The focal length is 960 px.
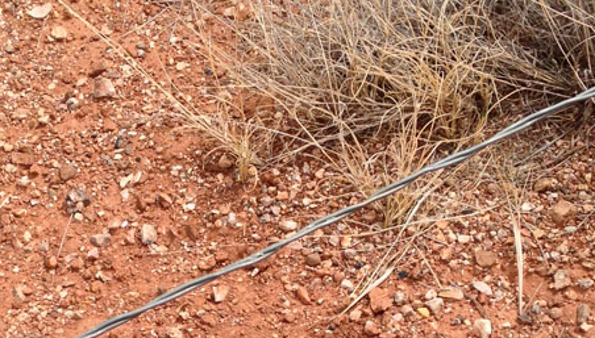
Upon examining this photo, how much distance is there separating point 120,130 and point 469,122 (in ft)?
3.55

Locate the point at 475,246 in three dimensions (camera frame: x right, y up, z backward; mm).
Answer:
(495, -217, -2719)

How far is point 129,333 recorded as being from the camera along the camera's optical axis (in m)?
2.58

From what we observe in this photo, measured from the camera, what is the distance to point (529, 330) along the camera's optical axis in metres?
2.55

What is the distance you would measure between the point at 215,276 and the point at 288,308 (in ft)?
2.37

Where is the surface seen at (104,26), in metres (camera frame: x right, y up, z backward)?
(-0.66, 0.49, -3.29)

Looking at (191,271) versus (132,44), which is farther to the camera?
(132,44)

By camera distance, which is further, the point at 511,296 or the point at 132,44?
the point at 132,44

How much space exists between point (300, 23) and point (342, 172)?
59 cm

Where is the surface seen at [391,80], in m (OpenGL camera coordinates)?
(0.28, 0.26, -2.91)

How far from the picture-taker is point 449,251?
8.89 ft

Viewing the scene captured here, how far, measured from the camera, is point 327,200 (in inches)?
112

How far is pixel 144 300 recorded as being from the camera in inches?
104

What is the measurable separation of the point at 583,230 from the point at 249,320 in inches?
37.8

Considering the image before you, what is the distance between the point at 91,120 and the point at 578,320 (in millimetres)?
1575

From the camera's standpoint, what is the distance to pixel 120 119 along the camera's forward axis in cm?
305

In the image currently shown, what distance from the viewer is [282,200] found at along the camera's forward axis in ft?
9.37

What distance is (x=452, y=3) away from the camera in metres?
3.19

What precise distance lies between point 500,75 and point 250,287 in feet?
3.41

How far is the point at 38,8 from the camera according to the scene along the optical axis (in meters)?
3.33
